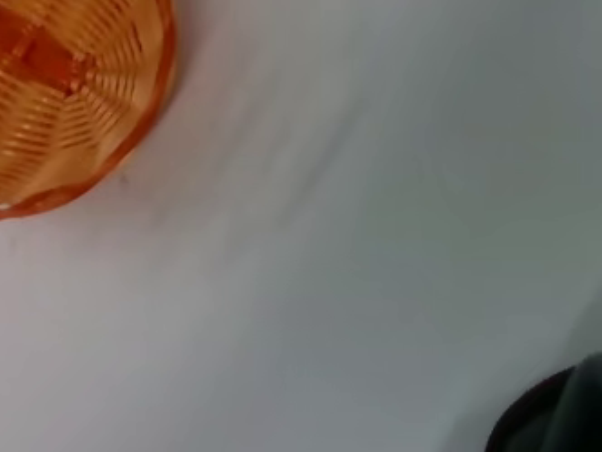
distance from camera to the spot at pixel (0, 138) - 37.2 centimeters
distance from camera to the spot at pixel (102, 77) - 37.1 centimeters
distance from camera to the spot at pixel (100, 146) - 36.9 centimeters
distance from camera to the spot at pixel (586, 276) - 34.9 centimeters
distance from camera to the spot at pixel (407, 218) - 35.7 centimeters
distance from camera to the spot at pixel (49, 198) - 36.4 centimeters
